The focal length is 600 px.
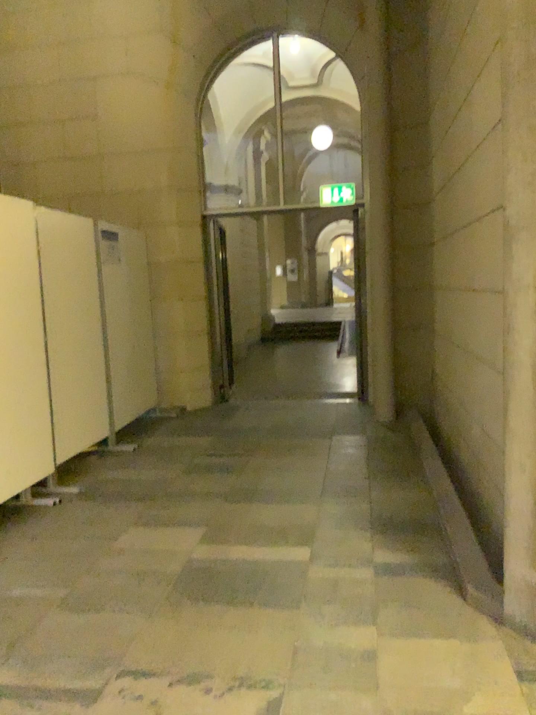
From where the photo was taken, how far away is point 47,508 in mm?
3682

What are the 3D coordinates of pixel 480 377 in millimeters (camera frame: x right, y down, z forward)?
(1124, 144, 3139)

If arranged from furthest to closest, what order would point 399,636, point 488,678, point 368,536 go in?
point 368,536 → point 399,636 → point 488,678

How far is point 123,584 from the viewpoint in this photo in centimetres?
269

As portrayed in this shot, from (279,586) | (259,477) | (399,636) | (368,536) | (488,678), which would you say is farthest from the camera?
(259,477)

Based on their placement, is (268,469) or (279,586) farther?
(268,469)

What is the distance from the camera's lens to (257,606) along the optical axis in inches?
96.6

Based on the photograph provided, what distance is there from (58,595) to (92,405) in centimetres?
235

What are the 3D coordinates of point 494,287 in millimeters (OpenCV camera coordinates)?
(1014, -276, 2656)

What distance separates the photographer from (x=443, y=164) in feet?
13.7

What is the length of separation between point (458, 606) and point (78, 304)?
3.39 meters

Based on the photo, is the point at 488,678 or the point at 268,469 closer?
the point at 488,678

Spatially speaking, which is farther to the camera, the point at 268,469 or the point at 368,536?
the point at 268,469

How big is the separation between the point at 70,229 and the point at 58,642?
310 centimetres

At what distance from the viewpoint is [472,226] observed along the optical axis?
329 centimetres

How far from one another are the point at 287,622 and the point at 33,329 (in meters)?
2.50

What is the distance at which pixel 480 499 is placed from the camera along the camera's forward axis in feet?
10.3

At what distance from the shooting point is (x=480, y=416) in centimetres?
312

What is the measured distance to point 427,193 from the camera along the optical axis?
191 inches

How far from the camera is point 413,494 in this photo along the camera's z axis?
3.68 meters

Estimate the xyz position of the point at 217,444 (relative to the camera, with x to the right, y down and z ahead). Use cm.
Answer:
(-41, 79, 497)

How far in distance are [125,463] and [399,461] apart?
207 cm

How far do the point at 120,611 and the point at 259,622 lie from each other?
59 cm
